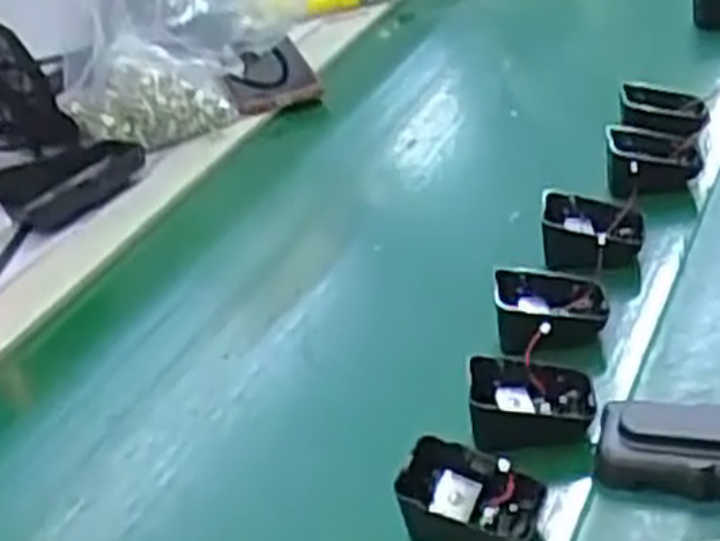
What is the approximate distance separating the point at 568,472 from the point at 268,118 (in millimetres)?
522

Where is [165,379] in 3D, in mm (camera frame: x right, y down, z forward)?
(-116, 68, 674)

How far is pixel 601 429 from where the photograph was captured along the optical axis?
0.531 m

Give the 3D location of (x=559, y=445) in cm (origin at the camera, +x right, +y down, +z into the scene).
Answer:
(10.5, 9.2, 54.4)

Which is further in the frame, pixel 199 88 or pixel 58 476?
pixel 199 88

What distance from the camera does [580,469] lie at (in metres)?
0.545

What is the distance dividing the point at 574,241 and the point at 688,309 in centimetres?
9.4

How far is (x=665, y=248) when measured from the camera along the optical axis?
74.0 centimetres

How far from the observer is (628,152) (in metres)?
0.756

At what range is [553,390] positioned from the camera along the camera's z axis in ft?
1.839

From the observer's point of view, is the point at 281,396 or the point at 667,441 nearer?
the point at 667,441

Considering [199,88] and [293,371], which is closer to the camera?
[293,371]

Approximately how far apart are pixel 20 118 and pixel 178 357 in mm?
386

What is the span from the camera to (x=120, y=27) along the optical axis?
93.2 centimetres

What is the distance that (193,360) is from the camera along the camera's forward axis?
2.243 feet

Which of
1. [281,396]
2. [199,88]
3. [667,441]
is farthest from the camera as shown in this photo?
[199,88]

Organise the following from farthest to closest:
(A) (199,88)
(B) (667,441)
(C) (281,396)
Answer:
(A) (199,88) > (C) (281,396) > (B) (667,441)

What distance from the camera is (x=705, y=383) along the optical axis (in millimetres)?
561

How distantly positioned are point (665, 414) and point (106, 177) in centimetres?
54.9

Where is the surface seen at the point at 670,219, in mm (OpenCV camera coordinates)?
(224, -37, 744)

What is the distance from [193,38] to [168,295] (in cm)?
21.6

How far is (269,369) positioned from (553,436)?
7.55 inches

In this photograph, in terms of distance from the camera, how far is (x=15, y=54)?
0.937 metres
